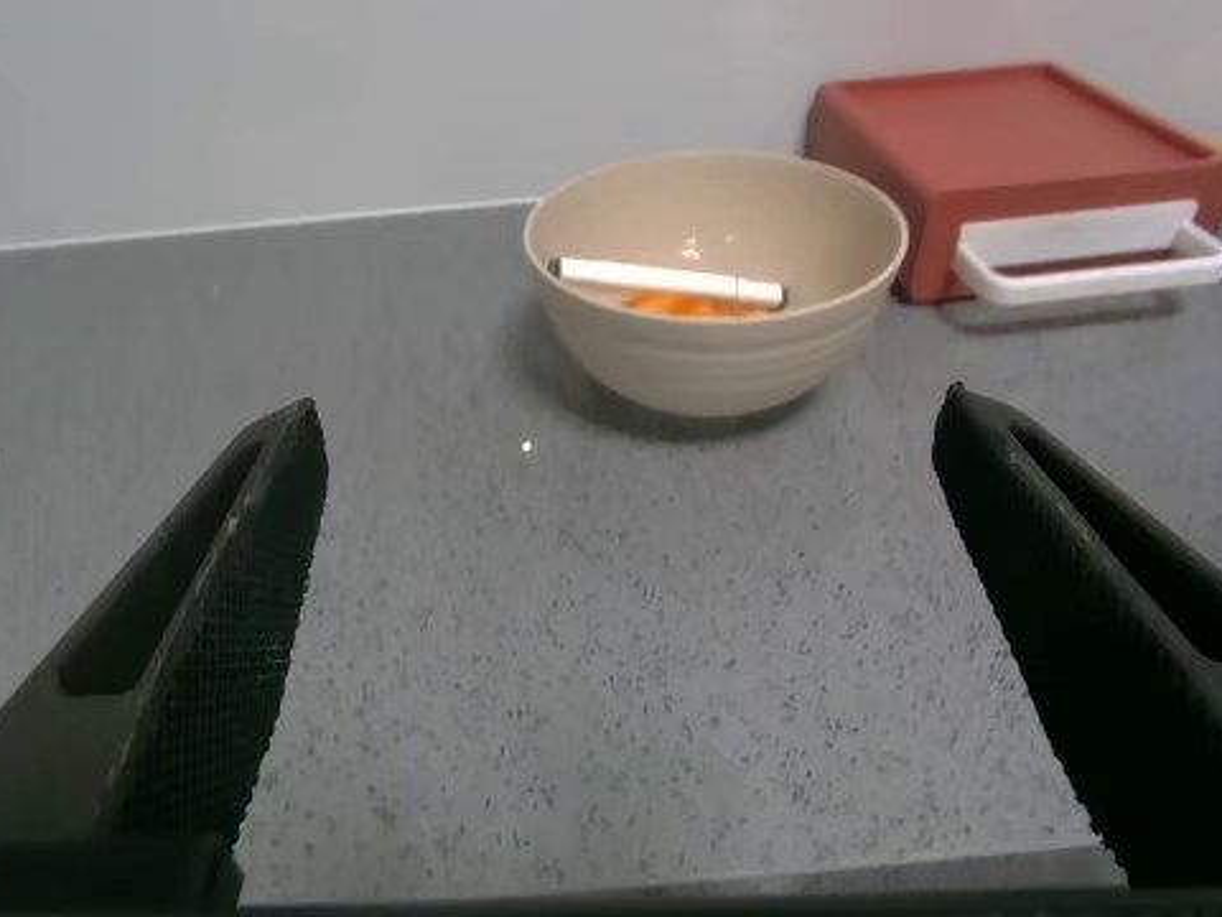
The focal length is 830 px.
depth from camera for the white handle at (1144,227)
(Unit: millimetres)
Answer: 508 mm.
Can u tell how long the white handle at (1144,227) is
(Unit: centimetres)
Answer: 15.7 cm.
